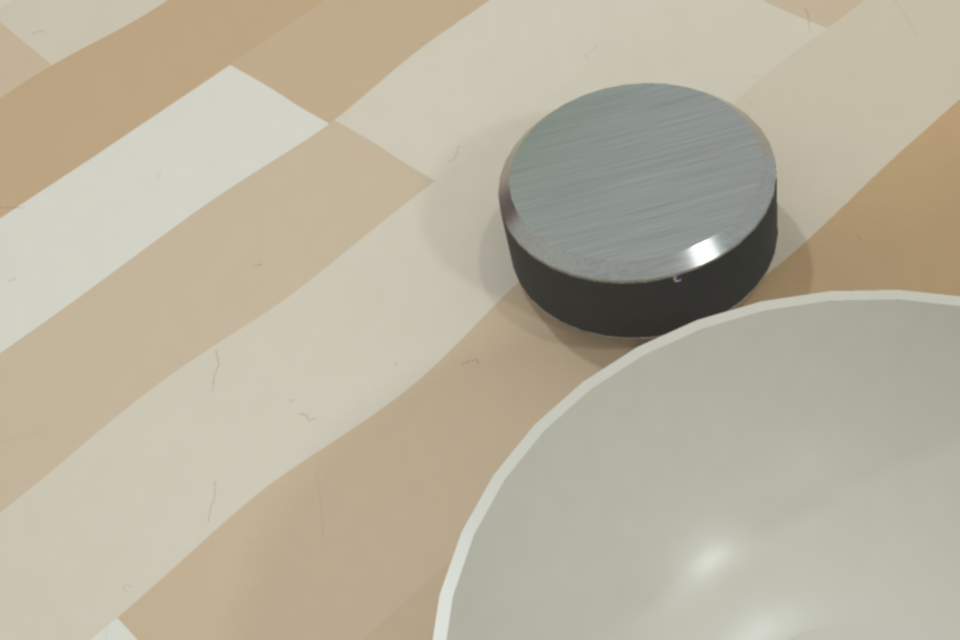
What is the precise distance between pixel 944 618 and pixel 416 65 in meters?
0.287

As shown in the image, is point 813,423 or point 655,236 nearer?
point 813,423

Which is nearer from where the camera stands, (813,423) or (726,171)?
(813,423)

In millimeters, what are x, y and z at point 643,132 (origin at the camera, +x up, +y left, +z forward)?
(58, -51, 445)

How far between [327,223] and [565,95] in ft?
0.323

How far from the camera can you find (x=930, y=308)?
13.55 inches

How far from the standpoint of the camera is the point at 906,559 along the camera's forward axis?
365mm

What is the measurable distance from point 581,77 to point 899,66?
11.1 cm

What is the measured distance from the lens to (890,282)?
17.13 inches

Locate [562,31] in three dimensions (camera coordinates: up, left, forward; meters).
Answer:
(0.109, -0.031, 0.539)

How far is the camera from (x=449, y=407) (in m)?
0.433

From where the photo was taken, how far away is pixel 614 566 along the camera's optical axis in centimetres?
35.9

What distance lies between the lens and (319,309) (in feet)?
1.537

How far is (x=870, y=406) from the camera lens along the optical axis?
0.363 m

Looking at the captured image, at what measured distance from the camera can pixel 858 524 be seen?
0.369 metres

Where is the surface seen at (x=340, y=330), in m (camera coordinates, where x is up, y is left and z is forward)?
(-0.003, 0.045, 0.461)

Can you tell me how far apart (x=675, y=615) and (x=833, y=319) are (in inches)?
3.33

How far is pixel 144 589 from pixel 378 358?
0.328 ft

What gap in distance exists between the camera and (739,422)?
1.202 feet

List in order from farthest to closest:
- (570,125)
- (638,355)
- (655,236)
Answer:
(570,125)
(655,236)
(638,355)

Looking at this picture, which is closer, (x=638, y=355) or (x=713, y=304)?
(x=638, y=355)

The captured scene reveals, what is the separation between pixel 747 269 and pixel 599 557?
113 millimetres

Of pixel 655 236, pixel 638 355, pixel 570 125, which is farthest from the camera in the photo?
pixel 570 125
